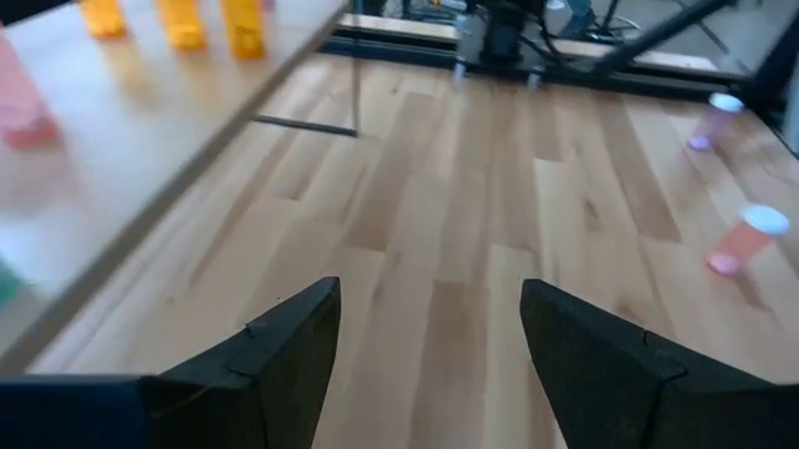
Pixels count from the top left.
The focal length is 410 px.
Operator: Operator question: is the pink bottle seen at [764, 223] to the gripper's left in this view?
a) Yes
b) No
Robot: b
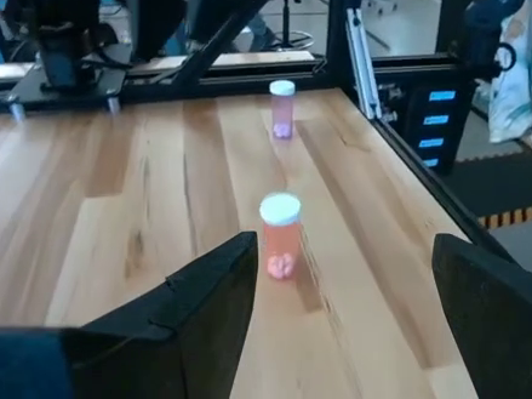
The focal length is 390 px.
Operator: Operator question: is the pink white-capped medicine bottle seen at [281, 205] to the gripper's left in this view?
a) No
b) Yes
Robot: b
